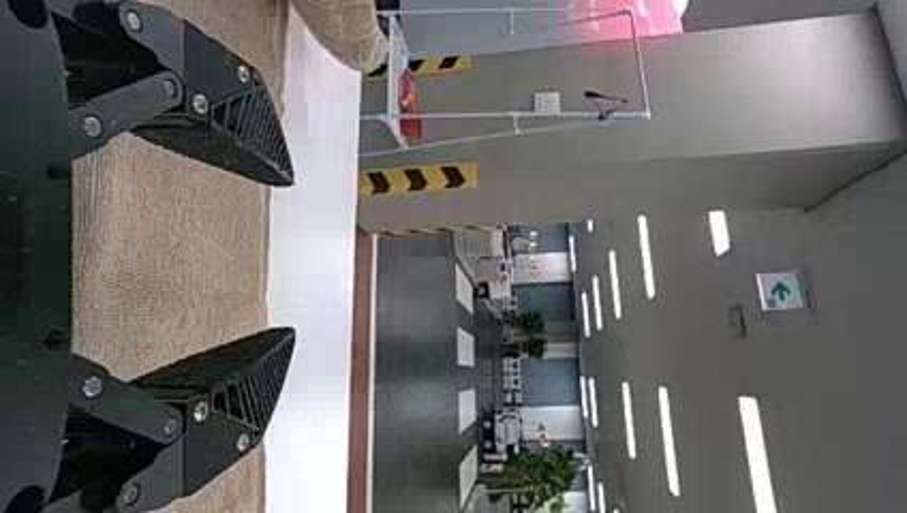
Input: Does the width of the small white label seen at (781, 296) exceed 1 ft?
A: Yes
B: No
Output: B
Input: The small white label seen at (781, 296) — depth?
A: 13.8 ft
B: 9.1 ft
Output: B
